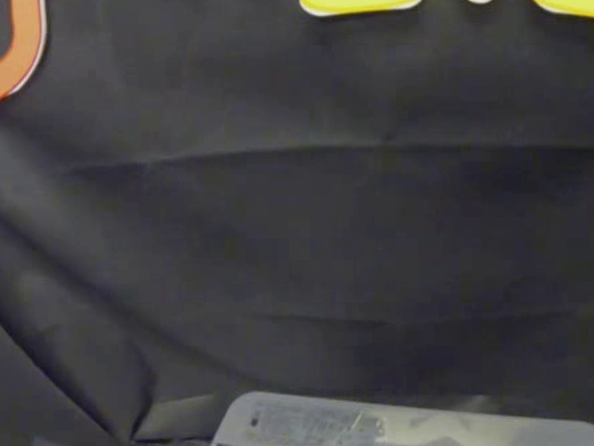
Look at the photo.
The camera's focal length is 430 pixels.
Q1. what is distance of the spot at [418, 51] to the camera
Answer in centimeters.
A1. 39.0 centimetres

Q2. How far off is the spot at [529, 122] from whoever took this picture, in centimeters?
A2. 40.3 centimetres

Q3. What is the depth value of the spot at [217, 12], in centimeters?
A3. 40.9 centimetres

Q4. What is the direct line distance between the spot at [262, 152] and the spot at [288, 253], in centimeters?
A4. 17.6 centimetres

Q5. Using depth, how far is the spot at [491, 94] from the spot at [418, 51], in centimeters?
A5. 9.2 centimetres

